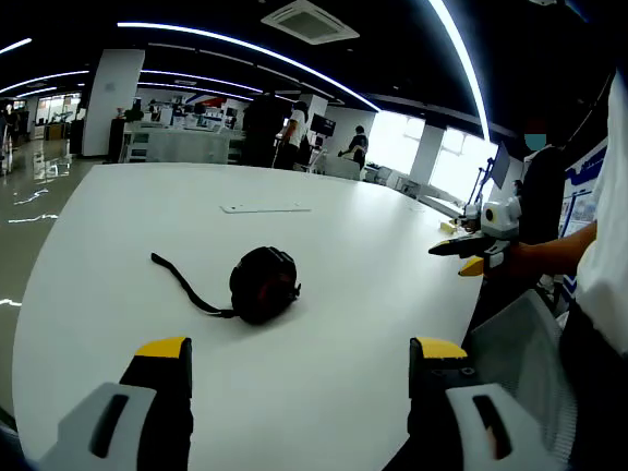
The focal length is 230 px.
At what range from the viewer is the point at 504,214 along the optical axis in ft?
1.002

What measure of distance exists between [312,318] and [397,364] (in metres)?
0.137

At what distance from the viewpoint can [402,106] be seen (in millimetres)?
5529

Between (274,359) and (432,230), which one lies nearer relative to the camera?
(274,359)

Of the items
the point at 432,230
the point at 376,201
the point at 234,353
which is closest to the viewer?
the point at 234,353

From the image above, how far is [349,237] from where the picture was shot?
2.074ft

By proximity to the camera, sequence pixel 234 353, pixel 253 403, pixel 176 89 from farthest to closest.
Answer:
1. pixel 176 89
2. pixel 234 353
3. pixel 253 403

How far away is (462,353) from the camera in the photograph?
7.9 centimetres

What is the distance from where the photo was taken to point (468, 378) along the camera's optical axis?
0.200ft

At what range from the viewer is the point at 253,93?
580.6 cm

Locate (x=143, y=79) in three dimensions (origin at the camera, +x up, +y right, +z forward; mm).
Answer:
(4254, -4578, 3768)

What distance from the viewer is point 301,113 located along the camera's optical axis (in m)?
2.822

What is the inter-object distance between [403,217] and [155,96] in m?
7.016

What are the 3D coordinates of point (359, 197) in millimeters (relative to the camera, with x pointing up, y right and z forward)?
(200, 240, 1191)

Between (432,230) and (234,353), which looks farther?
(432,230)

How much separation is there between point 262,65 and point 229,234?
235.22 inches

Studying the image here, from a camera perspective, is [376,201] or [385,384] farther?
[376,201]

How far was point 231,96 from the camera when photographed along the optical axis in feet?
18.472

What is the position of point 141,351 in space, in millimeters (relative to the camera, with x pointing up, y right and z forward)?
(-52, -78, 71)

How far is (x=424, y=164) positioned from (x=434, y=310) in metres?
6.115

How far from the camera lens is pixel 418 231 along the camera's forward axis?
933 millimetres

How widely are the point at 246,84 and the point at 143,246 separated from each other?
6958 millimetres

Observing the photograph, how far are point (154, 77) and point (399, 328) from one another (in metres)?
7.212
